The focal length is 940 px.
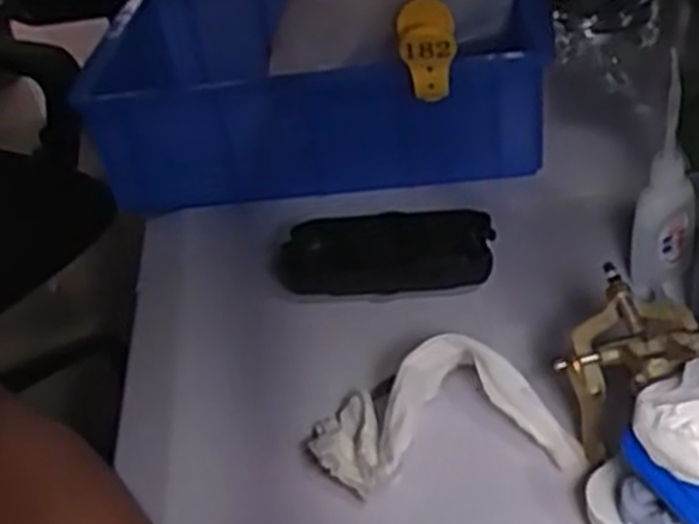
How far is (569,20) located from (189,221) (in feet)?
1.05

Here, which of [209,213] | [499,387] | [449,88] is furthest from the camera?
[209,213]

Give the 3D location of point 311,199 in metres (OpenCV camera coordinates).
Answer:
(-0.024, -0.040, 0.603)

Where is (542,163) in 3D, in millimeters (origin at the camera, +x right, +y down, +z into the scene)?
(122, -62, 586)

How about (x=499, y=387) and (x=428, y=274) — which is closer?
(x=499, y=387)

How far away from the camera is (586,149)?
60.7 cm

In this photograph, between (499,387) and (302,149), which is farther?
(302,149)

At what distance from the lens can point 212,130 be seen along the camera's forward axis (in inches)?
22.81

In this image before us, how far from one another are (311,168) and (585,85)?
0.23 m

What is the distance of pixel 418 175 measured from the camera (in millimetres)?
591

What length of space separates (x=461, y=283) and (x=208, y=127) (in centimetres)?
19.0

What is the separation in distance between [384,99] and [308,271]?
11.9 centimetres

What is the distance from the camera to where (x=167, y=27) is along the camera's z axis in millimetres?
724

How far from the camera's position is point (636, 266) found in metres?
0.48

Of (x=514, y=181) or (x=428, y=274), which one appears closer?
(x=428, y=274)

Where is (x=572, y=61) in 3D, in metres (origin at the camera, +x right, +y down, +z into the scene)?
(0.170, -0.153, 0.710)

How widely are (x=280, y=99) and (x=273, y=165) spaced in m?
0.05

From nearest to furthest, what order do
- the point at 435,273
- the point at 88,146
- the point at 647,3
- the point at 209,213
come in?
the point at 435,273
the point at 209,213
the point at 647,3
the point at 88,146

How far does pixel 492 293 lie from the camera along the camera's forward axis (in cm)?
49.4

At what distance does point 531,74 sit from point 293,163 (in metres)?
0.16

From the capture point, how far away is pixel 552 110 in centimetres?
65.0

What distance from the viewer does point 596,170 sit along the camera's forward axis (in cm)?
57.9

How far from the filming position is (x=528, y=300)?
1.600 feet
